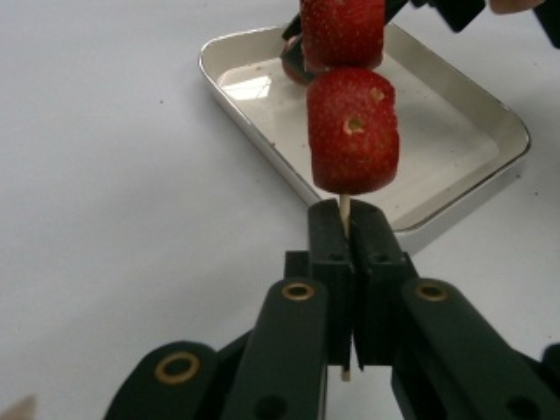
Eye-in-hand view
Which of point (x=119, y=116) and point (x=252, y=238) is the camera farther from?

Point (x=119, y=116).

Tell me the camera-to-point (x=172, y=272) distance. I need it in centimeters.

14.5 cm.

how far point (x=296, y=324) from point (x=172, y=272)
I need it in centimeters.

9.4 cm.

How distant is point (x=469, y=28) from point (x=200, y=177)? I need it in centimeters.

29.2 cm.

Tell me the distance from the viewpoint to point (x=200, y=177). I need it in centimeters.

17.5 cm.

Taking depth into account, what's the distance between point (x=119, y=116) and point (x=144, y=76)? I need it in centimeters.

3.5 cm.

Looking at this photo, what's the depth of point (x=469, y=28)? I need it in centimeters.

32.5 cm.

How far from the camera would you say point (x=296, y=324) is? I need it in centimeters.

6.2 cm.

